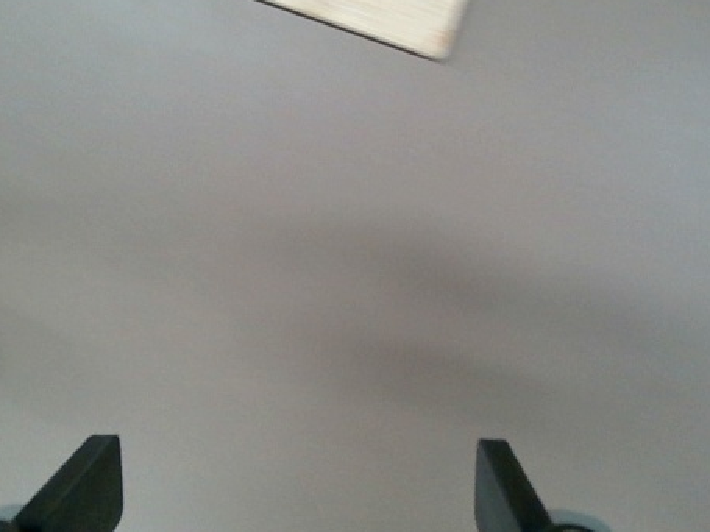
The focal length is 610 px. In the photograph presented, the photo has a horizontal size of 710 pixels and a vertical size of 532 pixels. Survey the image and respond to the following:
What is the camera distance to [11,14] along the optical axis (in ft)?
1.41

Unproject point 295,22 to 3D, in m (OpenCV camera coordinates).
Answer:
(-0.043, -0.178, 0.432)

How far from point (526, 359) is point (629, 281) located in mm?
102

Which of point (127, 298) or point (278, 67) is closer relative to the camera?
point (278, 67)

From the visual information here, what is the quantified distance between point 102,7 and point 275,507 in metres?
0.43

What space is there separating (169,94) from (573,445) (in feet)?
1.43

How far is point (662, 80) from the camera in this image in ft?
1.45

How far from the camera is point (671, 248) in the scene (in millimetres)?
475

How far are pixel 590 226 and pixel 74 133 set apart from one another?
0.41 m

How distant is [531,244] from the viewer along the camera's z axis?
1.557 feet

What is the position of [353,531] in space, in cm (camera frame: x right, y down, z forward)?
(-0.2, 23.4, 54.5)

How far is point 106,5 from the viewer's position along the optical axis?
1.407ft

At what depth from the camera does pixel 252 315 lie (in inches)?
19.36

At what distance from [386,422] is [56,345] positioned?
0.924 feet

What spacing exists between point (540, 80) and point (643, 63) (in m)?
0.08

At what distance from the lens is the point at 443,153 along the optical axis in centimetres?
45.6

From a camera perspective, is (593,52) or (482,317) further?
(482,317)

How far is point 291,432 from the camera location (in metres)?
0.52

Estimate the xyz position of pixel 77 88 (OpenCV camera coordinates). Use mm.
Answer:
(-210, -135, 445)

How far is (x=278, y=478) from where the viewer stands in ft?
1.74

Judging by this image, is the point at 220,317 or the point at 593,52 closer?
the point at 593,52
